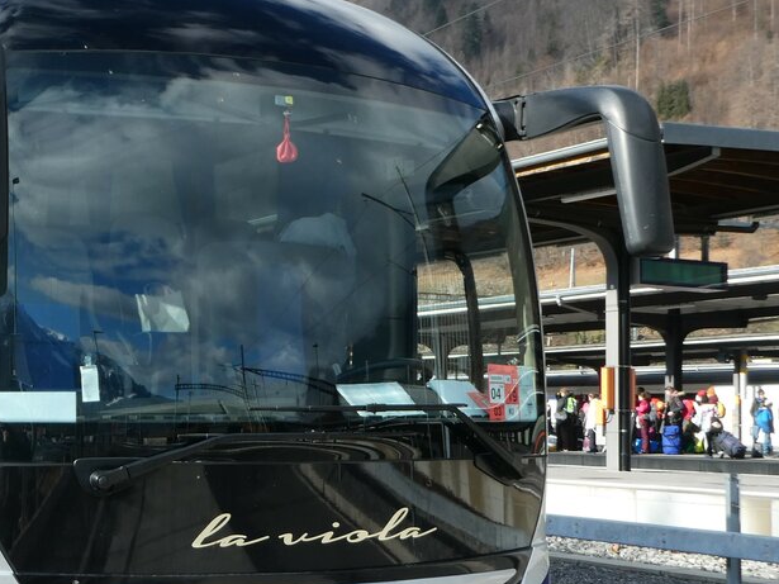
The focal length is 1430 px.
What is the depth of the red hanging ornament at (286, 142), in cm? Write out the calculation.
Edges: (284, 111), (292, 163)
Physical size ≈ 19.3 cm
Size in the image = sqrt((292 - 284)^2 + (163 - 111)^2) = 53 px
Distance = focal length * physical size / size in the image = 1430 * 19.3 / 53 = 520.7 cm
